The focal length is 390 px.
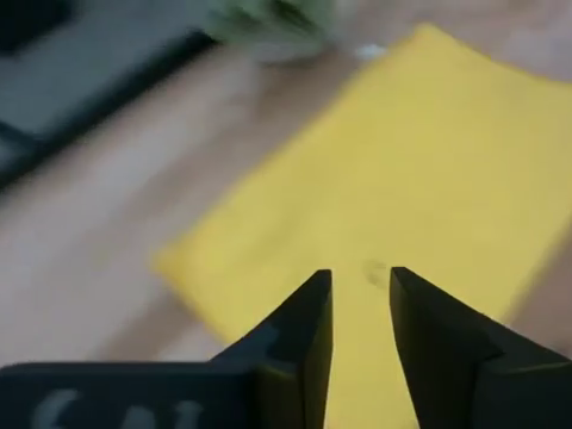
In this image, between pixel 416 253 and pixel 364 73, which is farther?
pixel 364 73

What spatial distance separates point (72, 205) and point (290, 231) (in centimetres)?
19.5

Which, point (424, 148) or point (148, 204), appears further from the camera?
point (148, 204)

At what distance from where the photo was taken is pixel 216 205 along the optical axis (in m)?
0.302

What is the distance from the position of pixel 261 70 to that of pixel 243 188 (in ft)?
0.452

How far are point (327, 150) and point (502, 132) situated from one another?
0.432 feet

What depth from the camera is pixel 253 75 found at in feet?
1.229

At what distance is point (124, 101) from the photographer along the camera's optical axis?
38.8 centimetres

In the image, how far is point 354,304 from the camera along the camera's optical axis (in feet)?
0.769

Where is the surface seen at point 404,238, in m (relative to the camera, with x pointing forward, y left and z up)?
(0.248, -0.078, -0.016)

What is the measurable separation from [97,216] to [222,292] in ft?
0.450

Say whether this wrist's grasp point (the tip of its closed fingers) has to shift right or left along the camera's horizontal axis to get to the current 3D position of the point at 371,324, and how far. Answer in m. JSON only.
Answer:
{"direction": "right", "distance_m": 0.030}

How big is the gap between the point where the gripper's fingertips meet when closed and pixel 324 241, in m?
0.155

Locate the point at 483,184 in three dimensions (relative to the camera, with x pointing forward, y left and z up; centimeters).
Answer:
(25.4, -13.6, 2.1)

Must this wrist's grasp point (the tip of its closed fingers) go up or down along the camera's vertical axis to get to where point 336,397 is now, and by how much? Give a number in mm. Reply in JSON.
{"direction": "down", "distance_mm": 81}

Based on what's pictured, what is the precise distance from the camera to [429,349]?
0.072 m

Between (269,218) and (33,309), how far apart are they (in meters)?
0.182

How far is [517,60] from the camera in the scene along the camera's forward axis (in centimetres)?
30.6

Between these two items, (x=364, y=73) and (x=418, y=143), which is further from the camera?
(x=364, y=73)

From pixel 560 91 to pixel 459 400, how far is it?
1.024 feet

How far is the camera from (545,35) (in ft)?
1.025

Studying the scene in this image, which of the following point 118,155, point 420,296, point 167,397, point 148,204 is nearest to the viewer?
point 167,397

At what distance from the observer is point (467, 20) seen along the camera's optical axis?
0.345 meters

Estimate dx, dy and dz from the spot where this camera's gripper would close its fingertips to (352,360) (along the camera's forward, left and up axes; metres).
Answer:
(0.110, -0.018, -0.064)

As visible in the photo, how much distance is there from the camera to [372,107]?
0.316 metres

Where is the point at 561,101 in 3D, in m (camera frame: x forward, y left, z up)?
(0.273, -0.209, 0.086)

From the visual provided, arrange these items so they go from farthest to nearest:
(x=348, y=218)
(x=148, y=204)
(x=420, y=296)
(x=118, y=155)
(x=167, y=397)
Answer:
1. (x=118, y=155)
2. (x=148, y=204)
3. (x=348, y=218)
4. (x=420, y=296)
5. (x=167, y=397)
